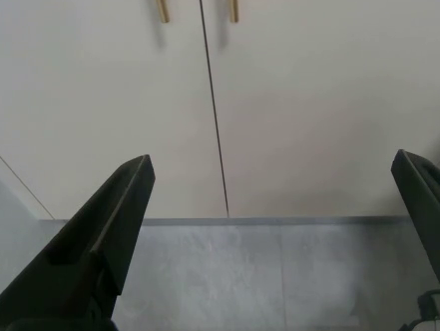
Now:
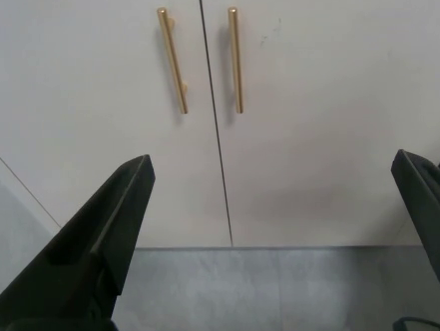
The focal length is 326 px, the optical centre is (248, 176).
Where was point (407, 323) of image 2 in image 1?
[435, 297]
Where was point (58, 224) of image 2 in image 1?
[27, 187]
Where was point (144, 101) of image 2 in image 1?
[116, 9]
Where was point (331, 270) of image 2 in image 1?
[340, 246]
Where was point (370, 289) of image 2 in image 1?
[384, 267]
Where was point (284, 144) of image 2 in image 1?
[289, 75]
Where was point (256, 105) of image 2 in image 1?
[256, 16]
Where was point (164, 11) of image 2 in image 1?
out of view
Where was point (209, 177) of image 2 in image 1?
[199, 123]
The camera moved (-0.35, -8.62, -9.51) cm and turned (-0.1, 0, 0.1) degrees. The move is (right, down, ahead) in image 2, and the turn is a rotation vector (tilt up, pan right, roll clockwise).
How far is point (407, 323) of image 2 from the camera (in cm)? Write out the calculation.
In image 1: (435, 297)
Lens distortion: small
With the camera's turn undone = (435, 297) rotated by (0.1, 0, -0.1) degrees = (435, 296)
Disparity in x = 435 - 407 = 28 px
Pixels from centre = 435 - 248 = 187 px
Depth = (focal length * move right - pixels from centre * move ahead) / disparity = (326 * (-0.35) - 187 * (-9.51)) / 28 = (-114.1 - (-1778.37)) / 28 = 1664.27 / 28 = 59.4 cm
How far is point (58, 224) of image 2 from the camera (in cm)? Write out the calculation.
In image 1: (27, 187)
Lens distortion: small
With the camera's turn undone = (27, 187) rotated by (0.1, 0, -0.1) degrees = (27, 187)
Disparity in y = 187 - 224 = -37 px
Pixels from centre = 187 - 176 = 11 px
Depth = (focal length * move down - pixels from centre * move ahead) / disparity = (326 * (-8.62) - 11 * (-9.51)) / (-37) = (-2810.12 - (-104.61)) / (-37) = -2705.51 / (-37) = 73.1 cm
